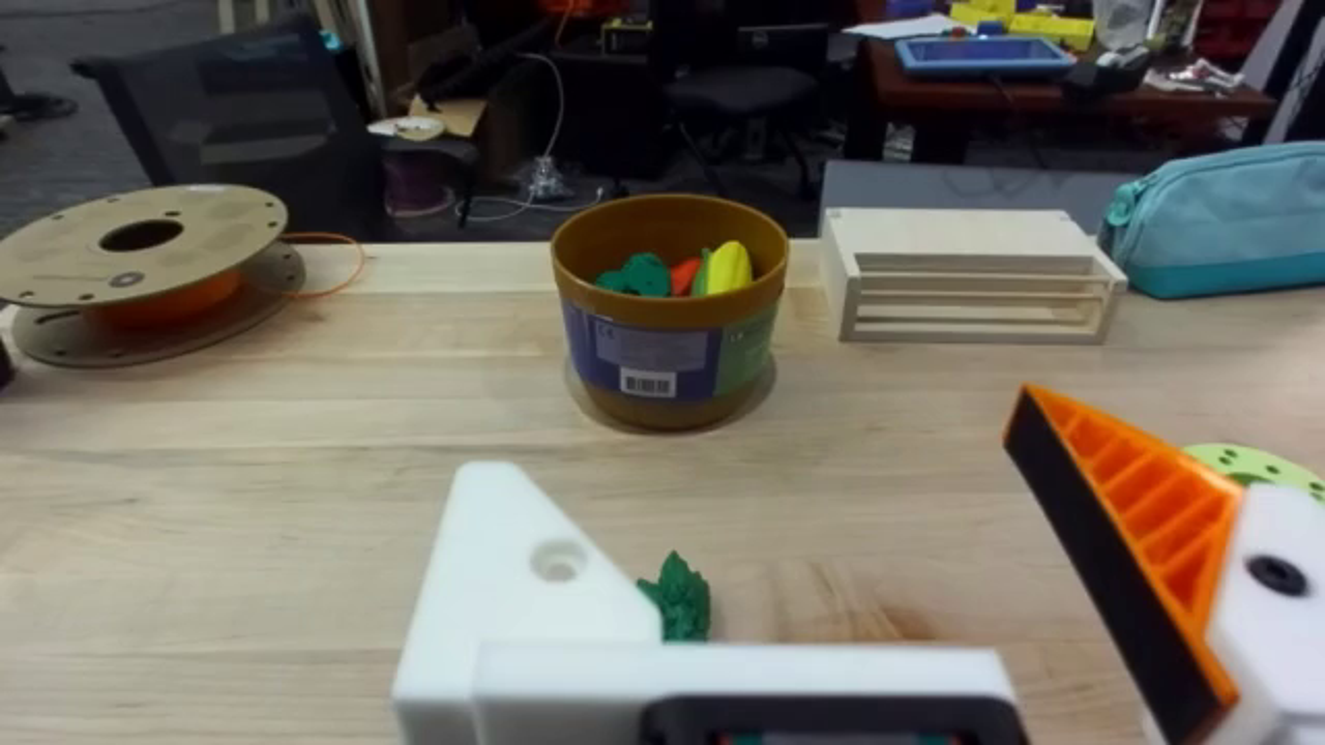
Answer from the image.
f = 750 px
Prompt: What's the distance from my viewpoint to the dark-green vegetable, in centimetres? Return JSON.
Response: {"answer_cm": 33}

Prompt: Measure the width of the yellow-orange bucket from the image. (in centimetres) Return JSON.
Response: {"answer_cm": 12}

